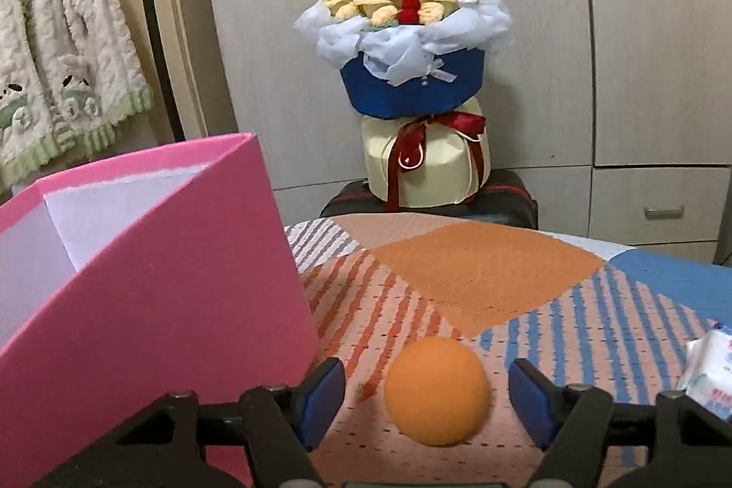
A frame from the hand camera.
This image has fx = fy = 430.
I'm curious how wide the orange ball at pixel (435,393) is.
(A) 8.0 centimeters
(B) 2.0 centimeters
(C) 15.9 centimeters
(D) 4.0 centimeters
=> (D)
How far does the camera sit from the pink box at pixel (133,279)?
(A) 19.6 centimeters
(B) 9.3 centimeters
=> (B)
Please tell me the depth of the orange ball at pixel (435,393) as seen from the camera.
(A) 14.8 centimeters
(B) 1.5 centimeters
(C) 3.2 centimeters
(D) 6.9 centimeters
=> (A)
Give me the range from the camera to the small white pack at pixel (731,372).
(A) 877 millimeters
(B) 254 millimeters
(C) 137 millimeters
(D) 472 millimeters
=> (C)
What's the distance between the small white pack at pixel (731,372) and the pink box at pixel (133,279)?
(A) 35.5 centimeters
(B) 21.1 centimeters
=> (B)
